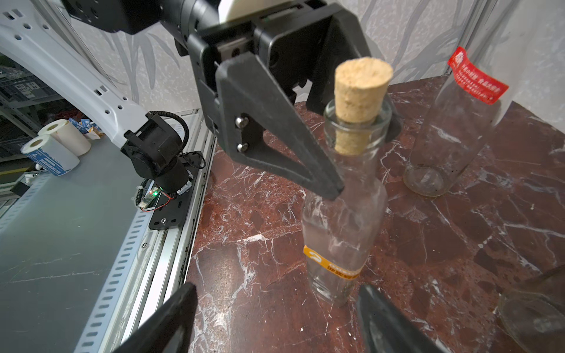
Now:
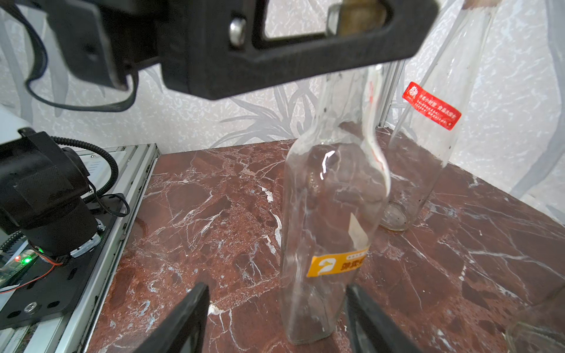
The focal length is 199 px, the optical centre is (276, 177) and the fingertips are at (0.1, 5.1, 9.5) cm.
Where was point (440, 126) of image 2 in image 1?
[479, 100]
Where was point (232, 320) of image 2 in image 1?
[273, 245]
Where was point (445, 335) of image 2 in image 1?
[439, 284]
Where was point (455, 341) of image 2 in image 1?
[446, 290]
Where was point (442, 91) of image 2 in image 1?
[487, 62]
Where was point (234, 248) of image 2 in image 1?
[277, 198]
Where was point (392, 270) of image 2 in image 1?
[408, 230]
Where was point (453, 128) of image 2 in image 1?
[496, 102]
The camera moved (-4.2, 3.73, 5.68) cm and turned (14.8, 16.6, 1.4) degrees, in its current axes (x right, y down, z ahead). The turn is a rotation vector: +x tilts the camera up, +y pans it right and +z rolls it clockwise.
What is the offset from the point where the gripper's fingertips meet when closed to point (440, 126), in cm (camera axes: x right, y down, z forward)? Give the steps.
Match in image 1: (479, 100)
Lens distortion: small
With the camera's turn undone = (479, 100) rotated by (-14.8, -16.6, -1.4) degrees = (378, 161)
Parallax in x = 378 - 440 = -62 px
Pixels from centre = 378 - 276 = 102 px
Depth = (focal length · move right - pixels from centre · move ahead) / parallax = (199 · (-4.2) - 102 · 5.68) / (-62) = (-835.8 - 579.36) / (-62) = -1415.16 / (-62) = 22.8 cm
Right of the camera ≈ 18.9 cm
Down from the camera ≈ -5.6 cm
From the fingertips = (right, down, depth) - fingertips = (18.9, -5.6, 22.8) - (0.1, 5.1, 9.5) = (18.8, -10.7, 13.3) cm
Would the fingertips close on that exact spot? no
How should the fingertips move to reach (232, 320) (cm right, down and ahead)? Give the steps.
Match in image 1: (273, 245)
Lens distortion: small
With the camera's turn undone = (273, 245) rotated by (-14.8, -16.6, -1.4) degrees = (211, 316)
Parallax in x = 211 - 232 = -21 px
Pixels from centre = 211 - 276 = -65 px
Depth = (focal length · move right - pixels from centre · move ahead) / parallax = (199 · (-4.2) - (-65) · 5.68) / (-21) = (-835.8 - (-369.2)) / (-21) = -466.6 / (-21) = 22.2 cm
Right of the camera ≈ -4.8 cm
Down from the camera ≈ 14.9 cm
From the fingertips = (right, down, depth) - fingertips = (-4.8, 14.9, 22.2) - (0.1, 5.1, 9.5) = (-4.9, 9.8, 12.7) cm
Would the fingertips close on that exact spot? no
